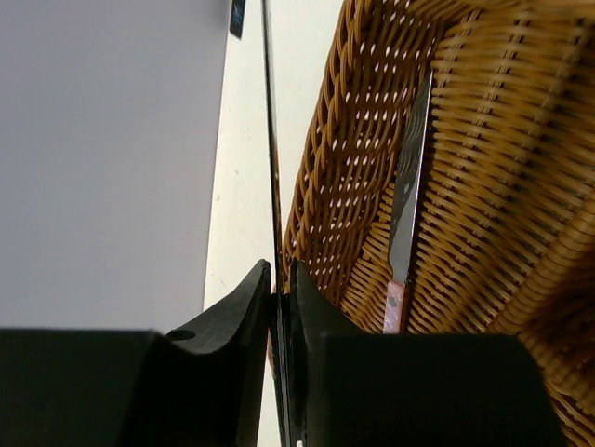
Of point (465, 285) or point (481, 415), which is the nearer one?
point (481, 415)

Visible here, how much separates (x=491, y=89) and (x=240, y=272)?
1.266 feet

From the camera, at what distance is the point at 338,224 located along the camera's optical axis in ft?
0.774

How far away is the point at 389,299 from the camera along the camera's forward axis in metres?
0.232

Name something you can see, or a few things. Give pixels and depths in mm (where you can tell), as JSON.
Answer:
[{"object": "slim dark strip", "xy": [271, 140]}, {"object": "pink-handled knife", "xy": [406, 199], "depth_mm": 212}, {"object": "tray", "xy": [358, 140], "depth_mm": 201}]

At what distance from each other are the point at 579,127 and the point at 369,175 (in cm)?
10.4

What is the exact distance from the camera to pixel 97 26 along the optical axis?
1.127 ft

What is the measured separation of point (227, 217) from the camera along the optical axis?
49.6 cm

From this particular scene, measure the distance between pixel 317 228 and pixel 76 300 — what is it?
0.452m

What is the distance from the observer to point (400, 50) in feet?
0.573

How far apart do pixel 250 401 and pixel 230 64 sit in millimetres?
405

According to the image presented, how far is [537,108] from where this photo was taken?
0.147 metres

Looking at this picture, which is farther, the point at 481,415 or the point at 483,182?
the point at 483,182

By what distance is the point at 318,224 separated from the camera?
23.0 centimetres

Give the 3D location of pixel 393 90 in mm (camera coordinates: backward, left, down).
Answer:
(-188, -50, -72)

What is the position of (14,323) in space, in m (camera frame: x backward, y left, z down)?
(-0.492, 0.388, 0.129)

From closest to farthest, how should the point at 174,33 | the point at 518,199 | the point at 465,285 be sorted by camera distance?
the point at 518,199
the point at 465,285
the point at 174,33

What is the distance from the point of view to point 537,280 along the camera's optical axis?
156 millimetres
